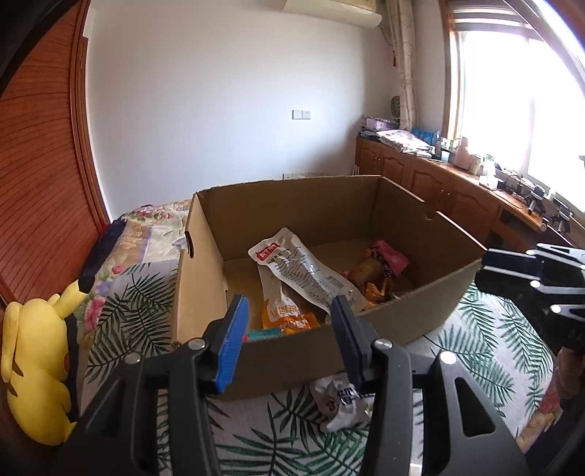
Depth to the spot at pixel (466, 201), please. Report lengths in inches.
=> around 40.0 in
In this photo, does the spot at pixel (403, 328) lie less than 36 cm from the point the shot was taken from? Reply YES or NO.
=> YES
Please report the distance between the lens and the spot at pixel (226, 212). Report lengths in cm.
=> around 30.9 cm
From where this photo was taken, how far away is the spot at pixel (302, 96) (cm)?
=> around 164.1 cm
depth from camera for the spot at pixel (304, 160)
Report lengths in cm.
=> around 199.7 cm
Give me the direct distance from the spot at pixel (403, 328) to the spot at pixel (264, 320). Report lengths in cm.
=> around 15.2 cm
